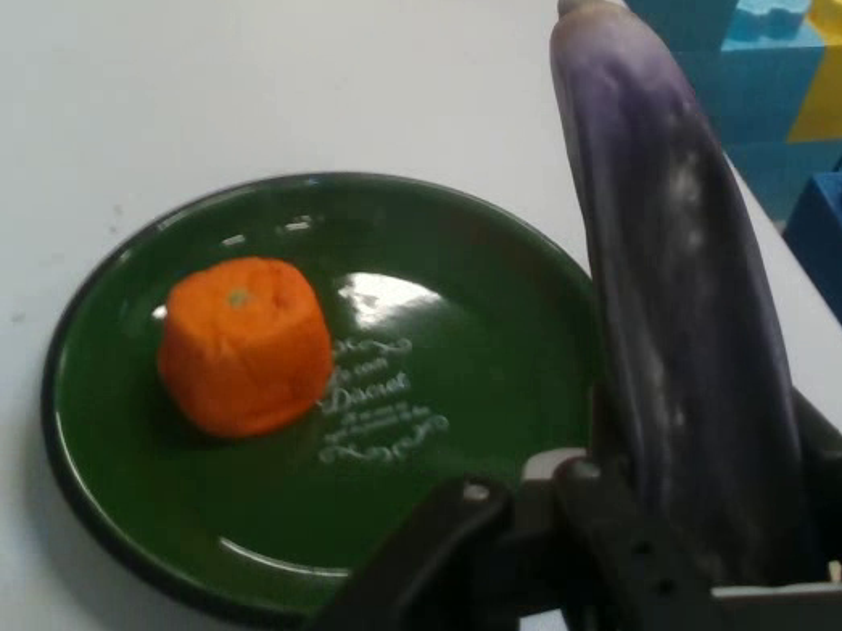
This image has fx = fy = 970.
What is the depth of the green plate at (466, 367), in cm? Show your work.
Real span ~ 22.1 cm
Edges: (78, 514), (535, 230)
Span in pixels = sqrt((535 - 78)**2 + (514 - 230)**2) = 538 px
Distance from the camera = focal length * real span / span in pixels = 970 * 22.1 / 538 = 39.8 cm
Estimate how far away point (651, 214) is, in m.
0.17
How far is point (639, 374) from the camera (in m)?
0.16
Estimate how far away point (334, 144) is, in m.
0.52
